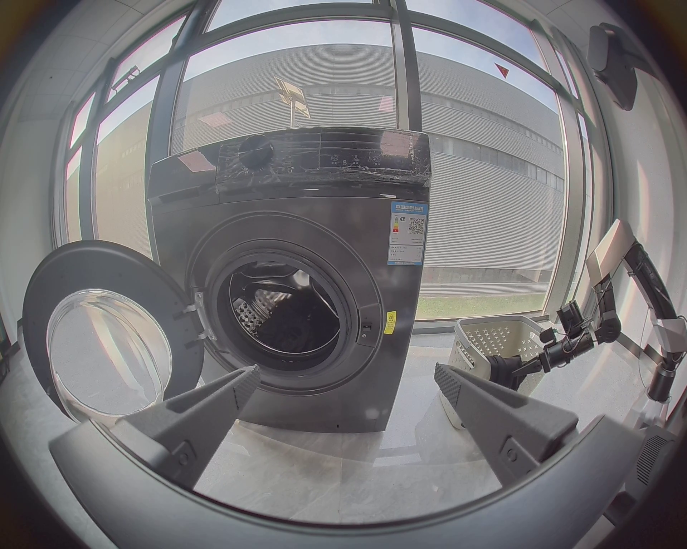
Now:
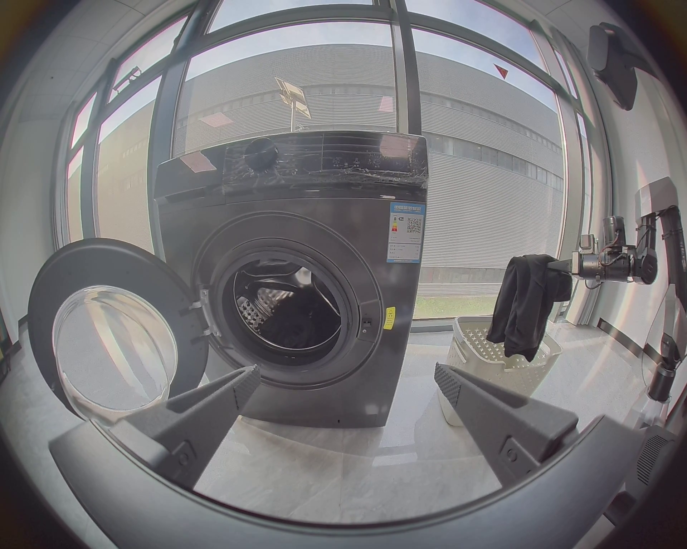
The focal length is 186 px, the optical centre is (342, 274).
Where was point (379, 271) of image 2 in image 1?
[379, 273]
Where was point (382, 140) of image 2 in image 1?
[382, 136]
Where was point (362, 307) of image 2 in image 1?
[361, 311]
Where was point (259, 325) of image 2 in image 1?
[256, 328]
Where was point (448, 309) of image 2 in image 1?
[447, 309]
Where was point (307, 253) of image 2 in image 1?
[304, 255]
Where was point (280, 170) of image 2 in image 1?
[275, 168]
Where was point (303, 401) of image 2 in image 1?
[302, 405]
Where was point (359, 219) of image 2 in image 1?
[359, 219]
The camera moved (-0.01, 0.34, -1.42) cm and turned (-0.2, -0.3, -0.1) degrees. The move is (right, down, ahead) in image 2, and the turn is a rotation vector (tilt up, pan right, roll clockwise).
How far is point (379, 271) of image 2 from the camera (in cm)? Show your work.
In image 1: (379, 273)
Lens distortion: small
With the camera's turn undone = (379, 273) rotated by (0.2, 0.3, 0.1) degrees = (380, 272)
Disparity in x = 380 − 379 = 1 px, too small to triangulate
Depth ≈ 34.8 cm
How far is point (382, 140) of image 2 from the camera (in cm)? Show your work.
In image 1: (382, 136)
Lens distortion: too large to triangulate
Depth ≈ 27.4 cm
